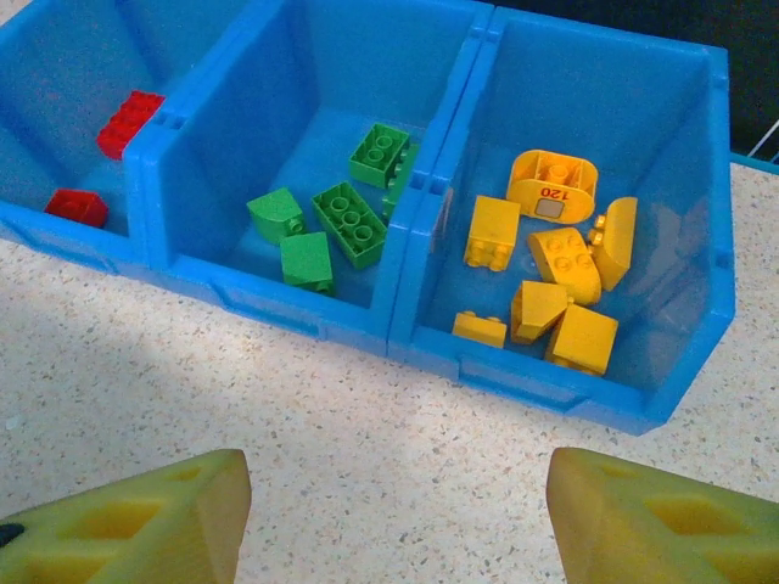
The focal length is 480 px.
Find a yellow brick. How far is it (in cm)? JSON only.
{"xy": [493, 231], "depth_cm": 32.8}
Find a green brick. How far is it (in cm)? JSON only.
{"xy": [374, 158], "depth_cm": 38.1}
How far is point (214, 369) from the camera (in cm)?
31.5
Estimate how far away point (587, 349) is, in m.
0.285
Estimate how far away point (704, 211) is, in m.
0.250
